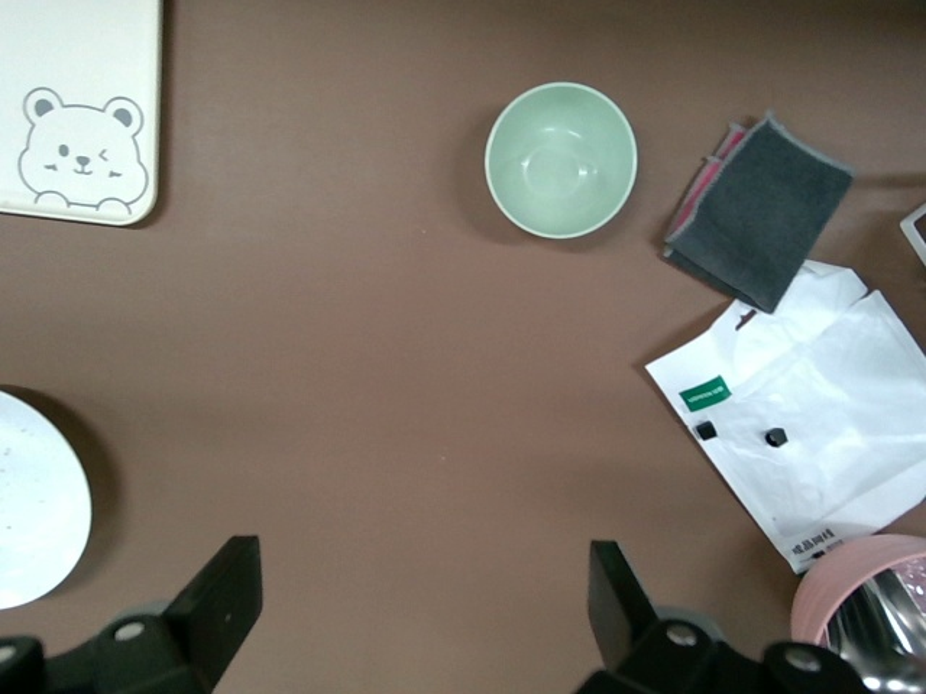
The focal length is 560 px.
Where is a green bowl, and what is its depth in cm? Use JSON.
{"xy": [559, 159], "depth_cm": 48.8}
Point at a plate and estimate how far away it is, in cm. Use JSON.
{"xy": [35, 519], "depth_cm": 54.0}
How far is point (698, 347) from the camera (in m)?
0.515
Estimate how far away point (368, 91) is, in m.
0.491
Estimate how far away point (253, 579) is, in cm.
14.5
